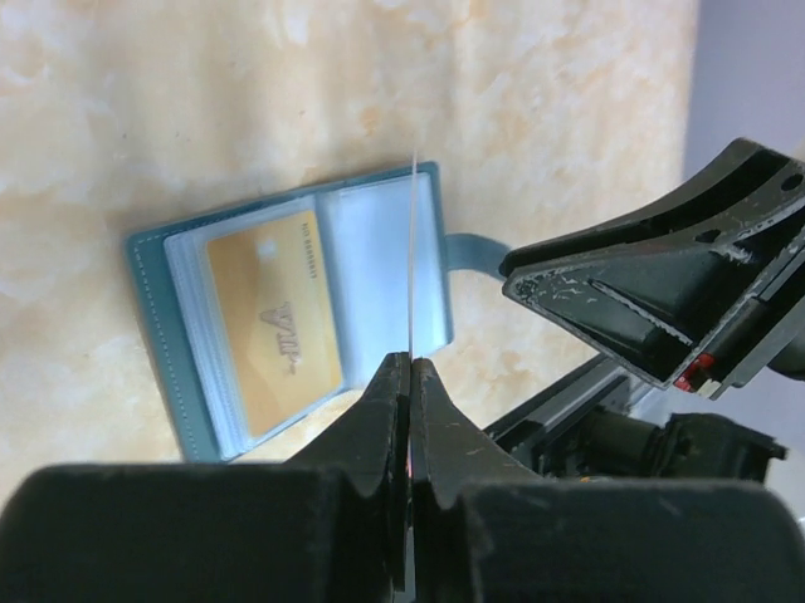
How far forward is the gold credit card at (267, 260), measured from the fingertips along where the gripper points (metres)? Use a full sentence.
Along the tool axis, the gold credit card at (267, 260) sits beyond the tool tip by 0.073 m.
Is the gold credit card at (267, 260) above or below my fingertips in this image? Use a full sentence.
The gold credit card at (267, 260) appears above the fingertips in the image.
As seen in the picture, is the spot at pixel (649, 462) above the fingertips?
No.
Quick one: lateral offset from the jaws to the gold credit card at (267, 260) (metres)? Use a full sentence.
Seen from the wrist camera, the gold credit card at (267, 260) is offset from the fingertips by 0.057 m to the left.
